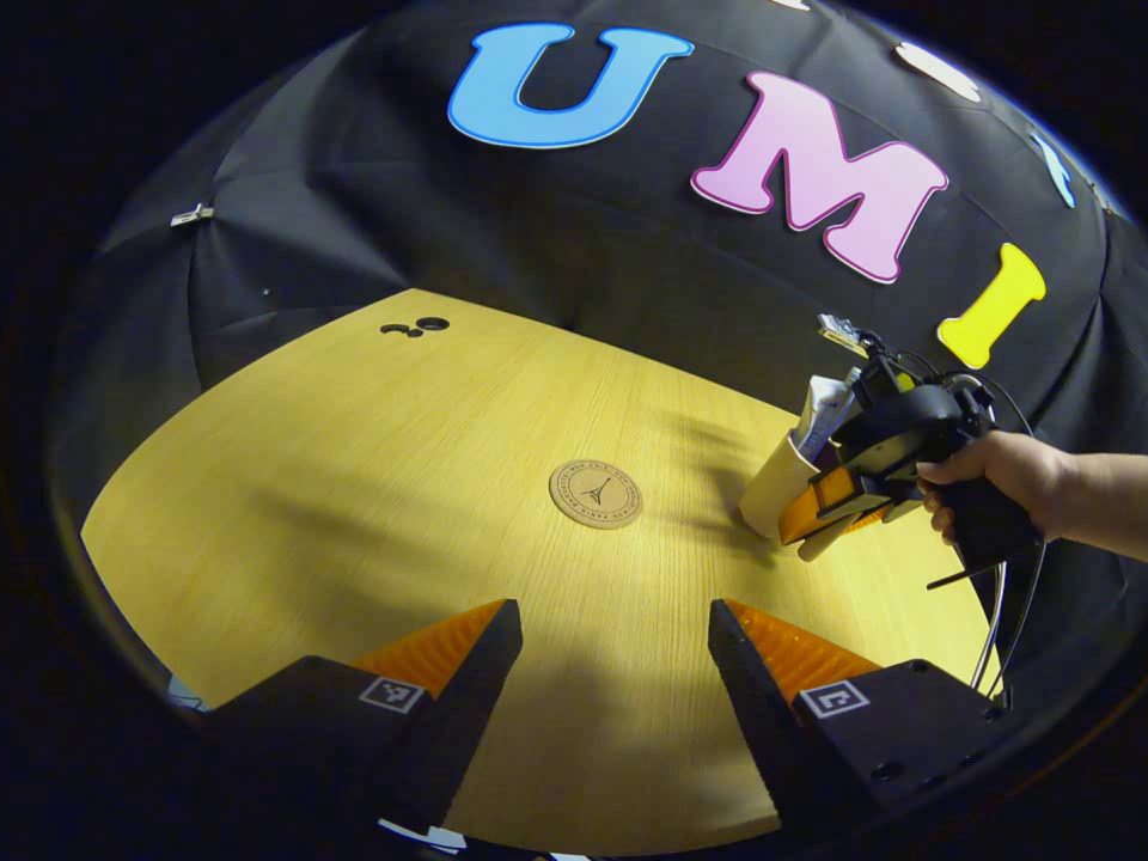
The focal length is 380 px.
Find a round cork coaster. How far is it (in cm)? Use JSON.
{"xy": [597, 493], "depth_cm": 34.3}
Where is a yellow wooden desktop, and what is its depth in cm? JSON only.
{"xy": [360, 477], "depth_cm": 25.7}
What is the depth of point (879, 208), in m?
0.37
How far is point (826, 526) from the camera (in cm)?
29.4
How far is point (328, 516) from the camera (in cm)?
21.8
